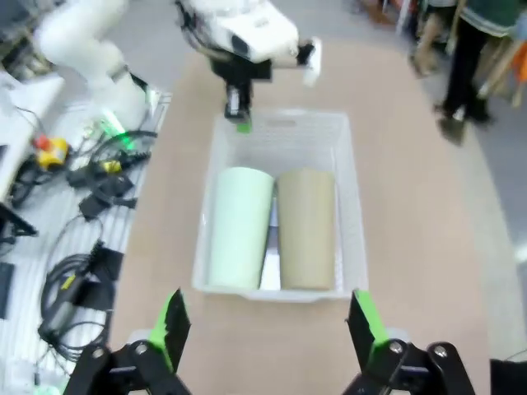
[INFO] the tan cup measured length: 0.153 metres
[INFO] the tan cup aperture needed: 0.073 metres
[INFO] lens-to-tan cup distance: 0.378 metres
